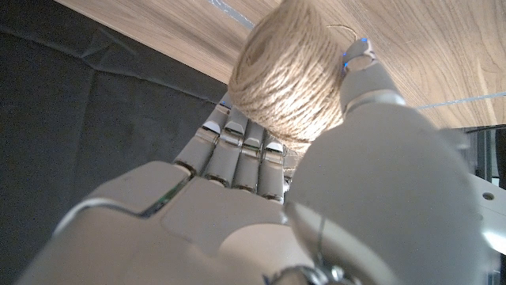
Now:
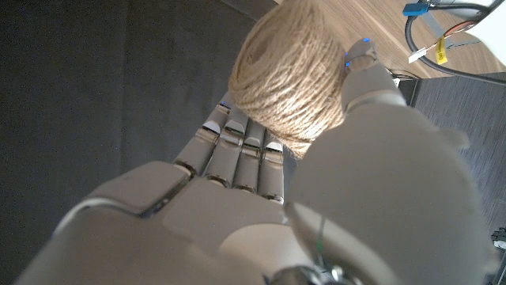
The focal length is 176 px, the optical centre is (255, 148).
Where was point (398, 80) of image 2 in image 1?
hidden
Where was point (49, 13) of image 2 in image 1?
out of view
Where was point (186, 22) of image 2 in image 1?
[146, 111]
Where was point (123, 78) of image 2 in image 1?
[74, 168]
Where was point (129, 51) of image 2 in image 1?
[84, 142]
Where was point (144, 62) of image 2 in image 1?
[100, 150]
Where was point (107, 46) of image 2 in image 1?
[60, 139]
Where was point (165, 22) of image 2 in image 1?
[125, 113]
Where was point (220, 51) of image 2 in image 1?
[181, 131]
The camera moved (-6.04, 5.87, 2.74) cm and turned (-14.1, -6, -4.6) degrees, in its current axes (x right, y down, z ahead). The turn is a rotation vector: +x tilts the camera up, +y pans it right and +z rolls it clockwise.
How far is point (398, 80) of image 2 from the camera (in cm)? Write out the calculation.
Match in image 1: hidden, so can't triangulate
Depth by eye ≈ 77.9 cm
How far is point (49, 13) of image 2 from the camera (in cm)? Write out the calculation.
Match in image 1: out of view, so can't triangulate
Depth by eye ≈ 35.6 cm
